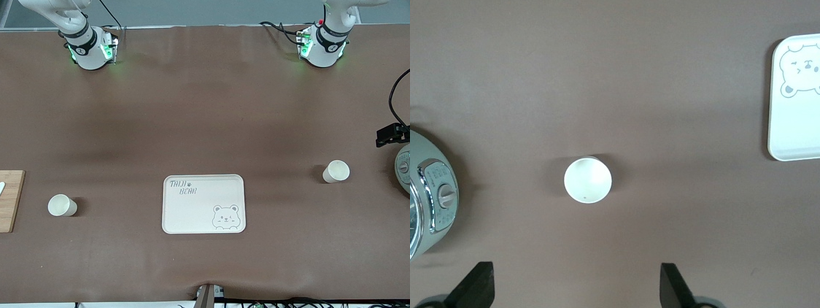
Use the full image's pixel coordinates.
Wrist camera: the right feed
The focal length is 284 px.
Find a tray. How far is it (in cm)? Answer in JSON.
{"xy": [797, 142], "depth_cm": 53.1}
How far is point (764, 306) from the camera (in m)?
0.613
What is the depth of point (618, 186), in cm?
55.0
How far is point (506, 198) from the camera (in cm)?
55.2
